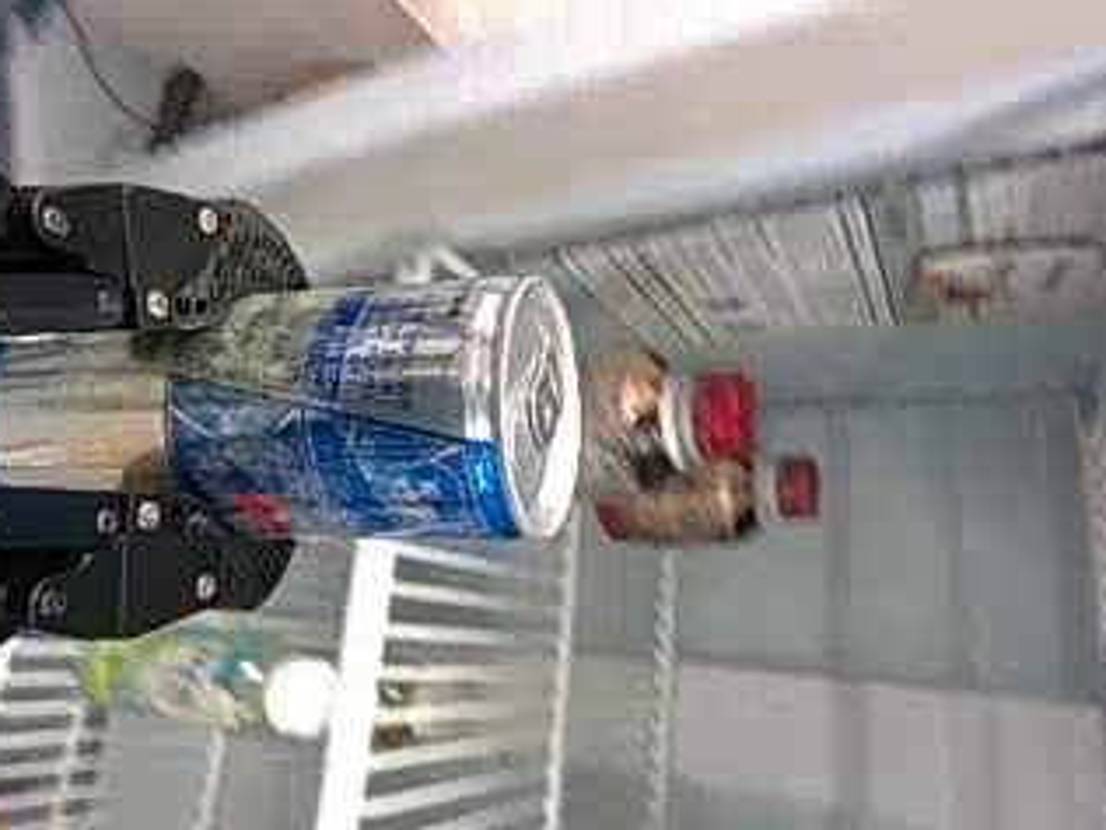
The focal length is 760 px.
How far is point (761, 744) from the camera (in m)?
0.53
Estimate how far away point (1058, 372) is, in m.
0.45
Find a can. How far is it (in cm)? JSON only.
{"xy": [365, 411], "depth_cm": 13.4}
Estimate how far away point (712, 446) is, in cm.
30.8
